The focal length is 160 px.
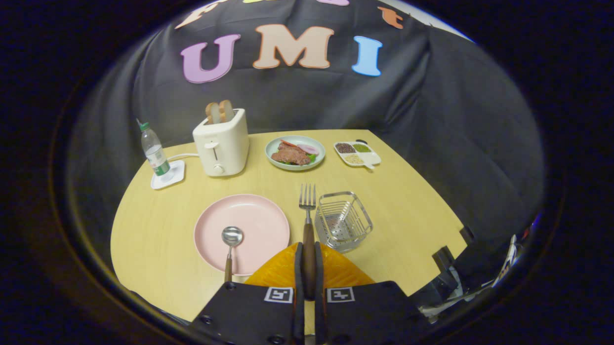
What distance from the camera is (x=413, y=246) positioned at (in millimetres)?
285

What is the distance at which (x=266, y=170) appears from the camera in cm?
47.5

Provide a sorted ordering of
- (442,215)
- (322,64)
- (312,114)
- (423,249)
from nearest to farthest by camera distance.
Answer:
1. (423,249)
2. (442,215)
3. (322,64)
4. (312,114)

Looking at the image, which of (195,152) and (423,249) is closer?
(423,249)

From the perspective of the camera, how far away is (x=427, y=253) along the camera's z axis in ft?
0.858

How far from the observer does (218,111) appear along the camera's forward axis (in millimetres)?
405

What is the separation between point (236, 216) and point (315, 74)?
742mm

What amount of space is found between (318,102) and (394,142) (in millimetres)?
558

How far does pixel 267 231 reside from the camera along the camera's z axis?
0.303m

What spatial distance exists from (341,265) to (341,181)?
381 mm

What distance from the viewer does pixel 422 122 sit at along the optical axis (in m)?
0.733

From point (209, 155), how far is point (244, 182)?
130 millimetres

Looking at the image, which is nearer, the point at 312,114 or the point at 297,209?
the point at 297,209

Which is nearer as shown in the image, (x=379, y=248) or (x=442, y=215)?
(x=379, y=248)

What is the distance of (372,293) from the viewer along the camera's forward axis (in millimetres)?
52

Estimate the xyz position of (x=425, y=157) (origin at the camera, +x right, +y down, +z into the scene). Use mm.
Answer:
(685, -111, 759)

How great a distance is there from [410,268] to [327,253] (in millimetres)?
292

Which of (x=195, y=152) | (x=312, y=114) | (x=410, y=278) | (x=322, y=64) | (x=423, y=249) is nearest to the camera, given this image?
(x=410, y=278)

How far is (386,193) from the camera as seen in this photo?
0.435m

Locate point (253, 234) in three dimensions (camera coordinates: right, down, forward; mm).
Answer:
(-110, 142, 294)

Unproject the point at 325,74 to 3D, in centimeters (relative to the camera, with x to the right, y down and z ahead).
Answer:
(8.5, -54.7, 64.1)

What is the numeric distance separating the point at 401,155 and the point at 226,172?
984 millimetres

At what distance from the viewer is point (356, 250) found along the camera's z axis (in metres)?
0.284
